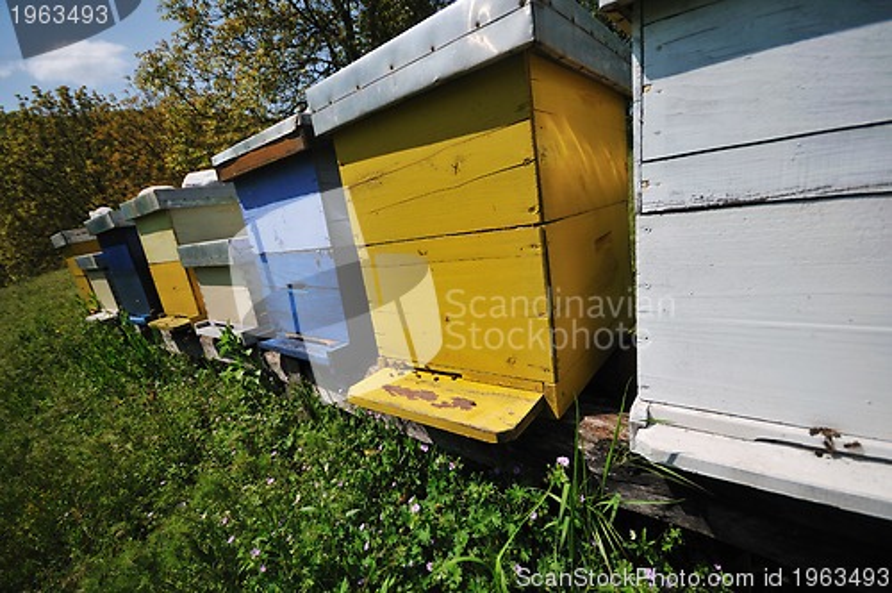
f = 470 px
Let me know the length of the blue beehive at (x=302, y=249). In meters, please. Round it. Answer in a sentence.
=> Based on the photo, the length of the blue beehive at (x=302, y=249) is estimated at 0.73m.
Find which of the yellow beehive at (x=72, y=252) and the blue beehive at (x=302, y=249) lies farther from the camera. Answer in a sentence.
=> Given the yellow beehive at (x=72, y=252) and the blue beehive at (x=302, y=249), the farther one from the lens is the yellow beehive.
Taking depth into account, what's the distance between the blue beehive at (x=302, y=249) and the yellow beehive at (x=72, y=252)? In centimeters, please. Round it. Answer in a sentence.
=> A straight line from the blue beehive at (x=302, y=249) to the yellow beehive at (x=72, y=252) would be 319cm long.
